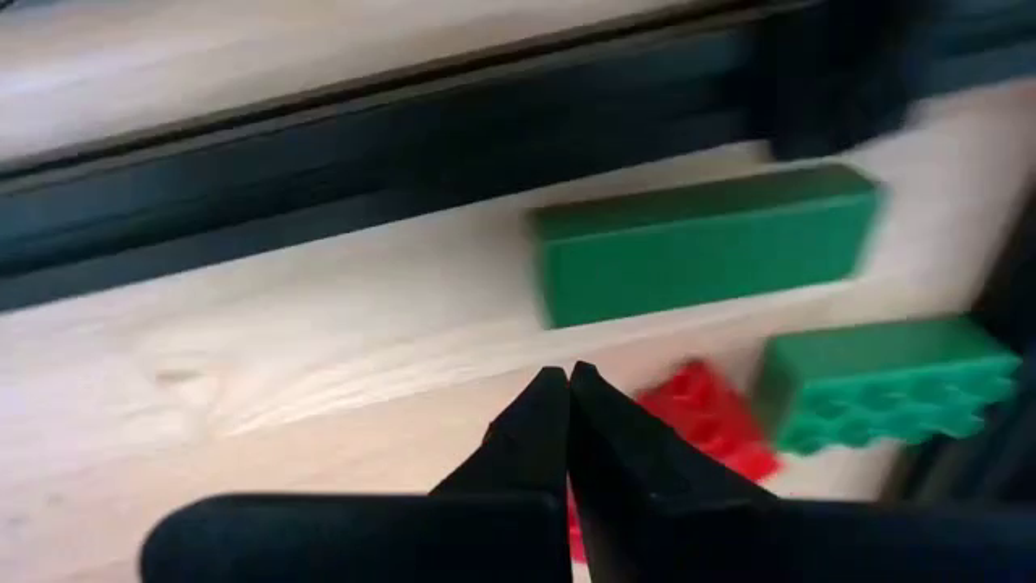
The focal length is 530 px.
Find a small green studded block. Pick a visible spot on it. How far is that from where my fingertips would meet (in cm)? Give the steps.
Where the fingertips would meet: at (570, 383), depth ≈ 10.9 cm
Small green studded block: at (900, 379), depth ≈ 14.1 cm
Forward = object depth - fingertip depth = 14.1 - 10.9 = 3.2 cm
Right of the fingertips ≈ 9.3 cm
Down from the fingertips ≈ 0.5 cm
Total distance = √(forward² + right² + down²) = √(3.2² + 9.3² + 0.5²) = 9.8 cm
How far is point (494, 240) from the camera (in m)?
0.116
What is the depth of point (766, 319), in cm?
14.4
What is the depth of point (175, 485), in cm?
15.4
